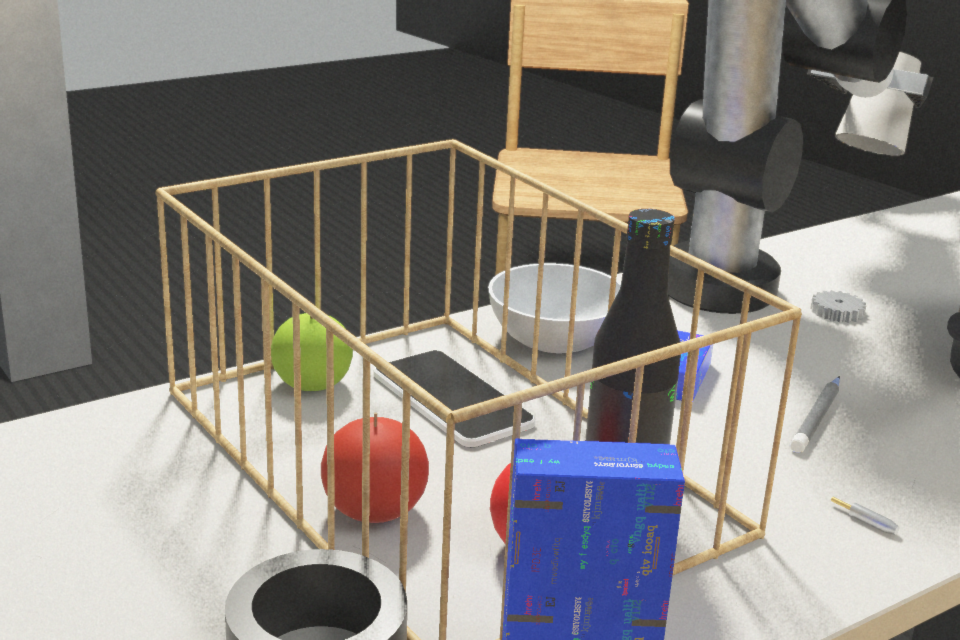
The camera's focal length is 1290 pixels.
A straight line from the cup at (x=880, y=117) to the gear at (x=838, y=306) would be 0.38 m long.
A straight line from the plug at (x=869, y=516) to the bowl at (x=553, y=305) would be 0.40 m long.
A straight line from the spot at (x=280, y=335) to the spot at (x=351, y=563) would be 0.32 m long.
A straight line from the spot at (x=461, y=309) to the spot at (x=339, y=456) would be 2.57 m long.
A straight line from the spot at (x=289, y=192) to the spot at (x=2, y=213) would be 1.48 m long.
The depth of the gear at (x=838, y=306) is 1.27 m.
